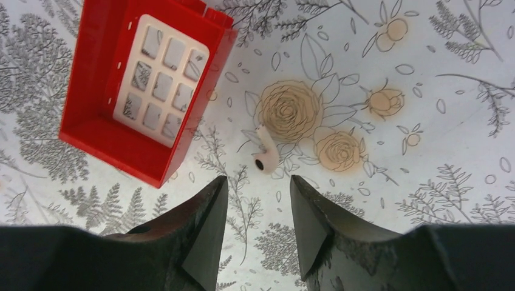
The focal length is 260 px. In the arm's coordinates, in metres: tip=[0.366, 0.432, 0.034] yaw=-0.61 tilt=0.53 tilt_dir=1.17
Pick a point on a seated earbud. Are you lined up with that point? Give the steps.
Seated earbud: pixel (265, 159)
Spot straight below the gripper: (263, 162)
Error right in the picture: about 0.002 m
Error up in the picture: about 0.003 m
Picture right, in the arm's axes = (cos(yaw), sin(yaw)) = (cos(-0.61), sin(-0.61)) = (0.820, -0.573)
Picture up, in the arm's axes = (-sin(yaw), cos(yaw)) = (0.573, 0.820)
Move = error right * picture right + error up * picture up = 0.002 * (0.820, -0.573) + 0.003 * (0.573, 0.820) = (0.003, 0.001) m
Target = tip + move = (0.366, 0.432) + (0.003, 0.001) = (0.369, 0.433) m
Distance to move = sqrt(0.003^2 + 0.001^2) = 0.003 m
Lined up (within 0.02 m)? 0.003 < 0.02, so yes
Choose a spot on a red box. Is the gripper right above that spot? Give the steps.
Red box: pixel (131, 150)
Spot straight below the gripper: (263, 162)
Error right in the picture: about -0.079 m
Error up in the picture: about 0.013 m
Picture right, in the arm's axes = (cos(yaw), sin(yaw)) = (cos(-0.61), sin(-0.61)) = (0.820, -0.573)
Picture up, in the arm's axes = (-sin(yaw), cos(yaw)) = (0.573, 0.820)
Move = error right * picture right + error up * picture up = -0.079 * (0.820, -0.573) + 0.013 * (0.573, 0.820) = (-0.057, 0.056) m
Target = tip + move = (0.366, 0.432) + (-0.057, 0.056) = (0.309, 0.488) m
Distance to move = sqrt((-0.057)^2 + 0.056^2) = 0.080 m
Lined up (within 0.02 m)? 0.080 >= 0.02, so no
